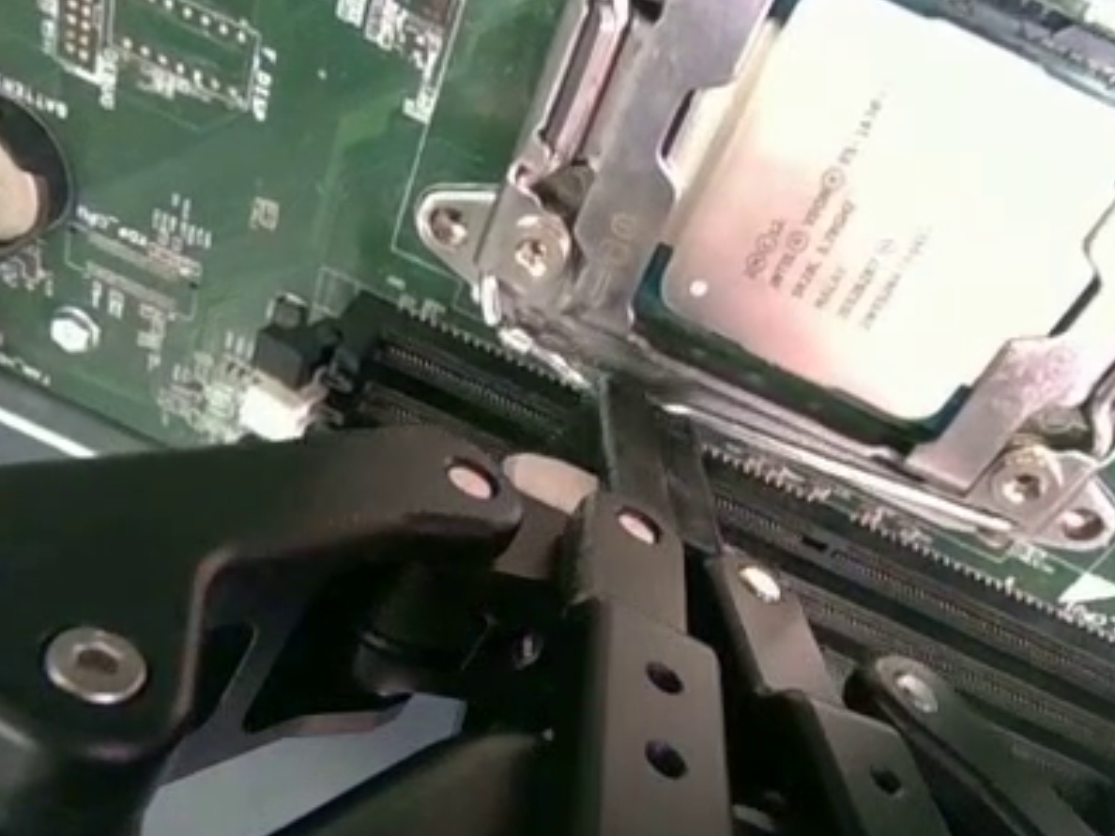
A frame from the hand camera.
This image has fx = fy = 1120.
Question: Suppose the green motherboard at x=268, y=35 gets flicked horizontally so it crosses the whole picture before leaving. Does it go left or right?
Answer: right

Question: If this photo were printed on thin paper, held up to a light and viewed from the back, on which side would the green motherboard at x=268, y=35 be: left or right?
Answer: right

